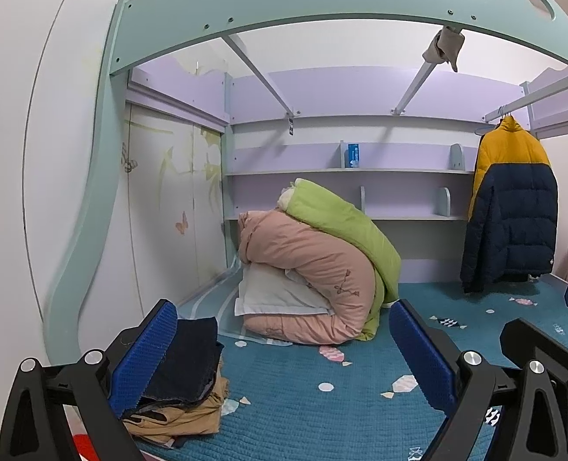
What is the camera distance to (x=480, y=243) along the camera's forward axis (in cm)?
97.8

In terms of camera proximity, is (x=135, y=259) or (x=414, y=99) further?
(x=414, y=99)

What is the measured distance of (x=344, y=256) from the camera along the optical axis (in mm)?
893

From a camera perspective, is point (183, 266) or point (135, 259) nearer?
point (135, 259)

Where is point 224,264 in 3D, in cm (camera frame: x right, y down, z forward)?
(-34.0, 19.5, 149.6)

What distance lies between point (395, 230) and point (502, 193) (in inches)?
24.57

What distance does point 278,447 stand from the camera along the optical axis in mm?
447

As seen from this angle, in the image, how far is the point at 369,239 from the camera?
1000mm

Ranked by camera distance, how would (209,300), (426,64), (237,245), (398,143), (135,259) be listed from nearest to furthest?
(426,64), (135,259), (209,300), (398,143), (237,245)

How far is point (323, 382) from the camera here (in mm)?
684

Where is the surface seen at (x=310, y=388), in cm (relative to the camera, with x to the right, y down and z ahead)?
(7.6, 44.8, 66.4)

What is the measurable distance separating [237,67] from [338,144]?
2.549 ft

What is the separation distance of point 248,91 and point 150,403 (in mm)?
1511

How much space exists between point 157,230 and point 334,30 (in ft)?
4.69

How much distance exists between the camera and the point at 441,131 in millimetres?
1225

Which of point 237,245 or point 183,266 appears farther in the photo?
point 237,245

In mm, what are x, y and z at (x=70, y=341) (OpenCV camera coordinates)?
(-554, 290, 483)

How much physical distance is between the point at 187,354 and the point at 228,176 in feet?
3.62

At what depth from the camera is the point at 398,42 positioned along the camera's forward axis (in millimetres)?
1159

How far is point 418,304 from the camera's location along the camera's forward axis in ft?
3.67

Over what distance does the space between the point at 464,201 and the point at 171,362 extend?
1.48 m

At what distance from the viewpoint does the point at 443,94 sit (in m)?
1.15

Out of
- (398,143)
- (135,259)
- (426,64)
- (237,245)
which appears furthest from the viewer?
(237,245)
